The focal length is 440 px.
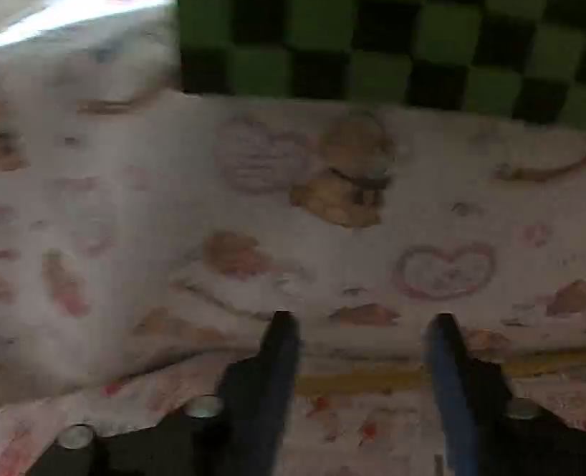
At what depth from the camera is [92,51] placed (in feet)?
0.387

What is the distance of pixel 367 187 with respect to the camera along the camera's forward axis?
0.126 meters

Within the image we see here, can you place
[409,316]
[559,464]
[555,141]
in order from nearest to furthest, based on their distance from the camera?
1. [559,464]
2. [555,141]
3. [409,316]

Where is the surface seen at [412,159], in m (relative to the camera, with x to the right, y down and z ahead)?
(0.033, -0.022, 0.119)

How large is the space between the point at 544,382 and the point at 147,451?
19.5cm

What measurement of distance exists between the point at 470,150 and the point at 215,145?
73 millimetres

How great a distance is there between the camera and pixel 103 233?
15.0 centimetres

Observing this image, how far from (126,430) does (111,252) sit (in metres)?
0.091

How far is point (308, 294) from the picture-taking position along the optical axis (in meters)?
0.158

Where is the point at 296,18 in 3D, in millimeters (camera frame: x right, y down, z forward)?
(0, -45, 82)

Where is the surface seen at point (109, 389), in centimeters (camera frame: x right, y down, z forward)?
(-9.6, 7.8, 20.4)

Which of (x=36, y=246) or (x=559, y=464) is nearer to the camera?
(x=559, y=464)

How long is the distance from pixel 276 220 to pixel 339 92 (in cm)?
5.3

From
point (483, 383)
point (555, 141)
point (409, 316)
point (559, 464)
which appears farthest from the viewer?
point (409, 316)

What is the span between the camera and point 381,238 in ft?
0.448

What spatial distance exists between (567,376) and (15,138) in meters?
0.272

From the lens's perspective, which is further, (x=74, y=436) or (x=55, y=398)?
(x=55, y=398)

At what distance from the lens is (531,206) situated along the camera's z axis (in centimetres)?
12.4

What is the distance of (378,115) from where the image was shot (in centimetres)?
11.2

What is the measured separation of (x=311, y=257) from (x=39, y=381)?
0.204 m

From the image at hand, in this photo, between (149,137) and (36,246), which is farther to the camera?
(36,246)

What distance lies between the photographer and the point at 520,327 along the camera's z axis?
0.546ft

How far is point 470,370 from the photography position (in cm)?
8.6
